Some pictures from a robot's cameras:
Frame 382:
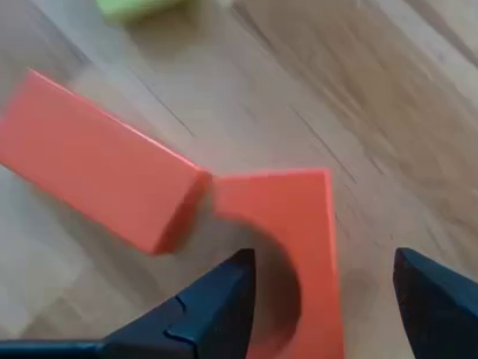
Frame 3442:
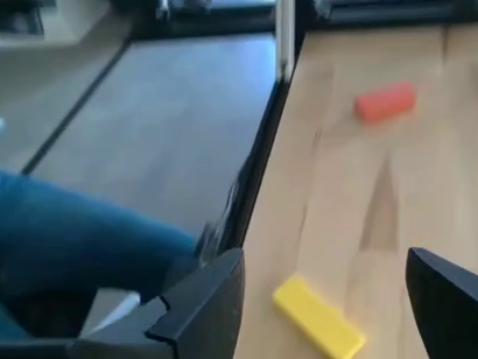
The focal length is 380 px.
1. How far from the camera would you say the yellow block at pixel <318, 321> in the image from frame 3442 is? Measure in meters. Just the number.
0.264
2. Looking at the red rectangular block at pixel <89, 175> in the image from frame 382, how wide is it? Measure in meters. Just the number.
0.028
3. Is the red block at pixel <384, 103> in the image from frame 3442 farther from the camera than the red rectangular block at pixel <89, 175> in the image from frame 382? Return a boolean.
True
